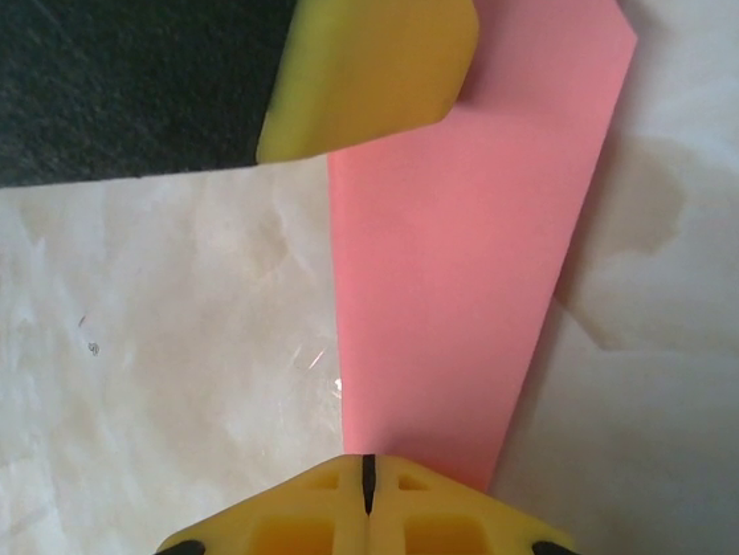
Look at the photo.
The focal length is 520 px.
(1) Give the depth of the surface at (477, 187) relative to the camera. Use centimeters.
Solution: 8.5cm
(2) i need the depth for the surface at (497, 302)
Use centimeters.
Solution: 8.3cm
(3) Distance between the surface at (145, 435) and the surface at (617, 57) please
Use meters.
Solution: 0.133m
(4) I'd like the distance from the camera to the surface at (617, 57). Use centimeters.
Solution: 7.5cm
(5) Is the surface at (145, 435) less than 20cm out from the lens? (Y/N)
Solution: Y
